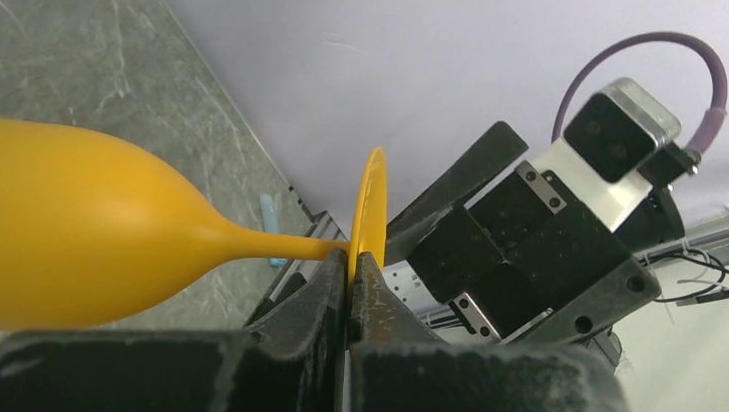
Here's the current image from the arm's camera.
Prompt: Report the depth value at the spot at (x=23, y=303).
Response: 109 mm

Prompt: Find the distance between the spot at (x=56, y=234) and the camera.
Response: 108 mm

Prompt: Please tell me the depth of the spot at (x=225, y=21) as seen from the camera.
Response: 718 mm

